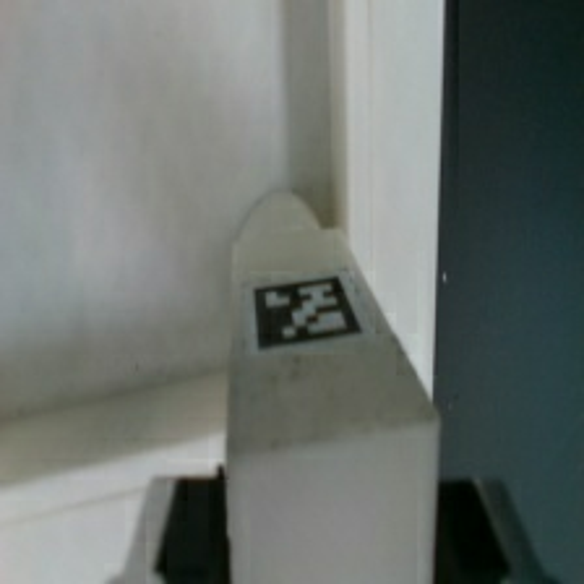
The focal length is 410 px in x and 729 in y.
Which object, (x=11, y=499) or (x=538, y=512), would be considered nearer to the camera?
(x=11, y=499)

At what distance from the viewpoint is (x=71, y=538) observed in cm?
12.9

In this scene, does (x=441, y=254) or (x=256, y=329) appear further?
(x=441, y=254)

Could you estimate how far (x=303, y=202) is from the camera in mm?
143

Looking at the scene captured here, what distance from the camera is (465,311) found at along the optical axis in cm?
16.5

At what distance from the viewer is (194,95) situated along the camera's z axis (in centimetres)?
13.3

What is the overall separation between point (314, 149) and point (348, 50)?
0.107ft

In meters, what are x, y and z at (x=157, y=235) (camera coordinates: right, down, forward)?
(-0.047, -0.010, 0.140)

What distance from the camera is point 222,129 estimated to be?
0.14 meters

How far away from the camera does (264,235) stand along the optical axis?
12.0 centimetres

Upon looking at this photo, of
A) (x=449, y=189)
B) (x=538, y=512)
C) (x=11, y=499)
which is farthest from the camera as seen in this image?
(x=538, y=512)

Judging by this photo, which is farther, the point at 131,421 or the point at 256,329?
the point at 131,421

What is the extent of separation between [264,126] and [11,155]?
80 mm

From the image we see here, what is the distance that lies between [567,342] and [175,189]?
162 mm

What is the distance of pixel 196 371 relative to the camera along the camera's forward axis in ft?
0.50

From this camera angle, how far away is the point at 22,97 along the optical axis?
127 mm

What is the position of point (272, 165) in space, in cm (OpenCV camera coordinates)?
(-0.8, -2.3, 14.1)

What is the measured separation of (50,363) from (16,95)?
0.168ft

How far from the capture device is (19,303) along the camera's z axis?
139 millimetres

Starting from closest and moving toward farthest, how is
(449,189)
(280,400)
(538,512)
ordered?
(280,400) < (449,189) < (538,512)

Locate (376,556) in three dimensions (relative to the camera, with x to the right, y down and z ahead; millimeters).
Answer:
(12, 22, 60)

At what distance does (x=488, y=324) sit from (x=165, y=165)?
129 mm

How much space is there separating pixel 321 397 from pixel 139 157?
9.7 centimetres
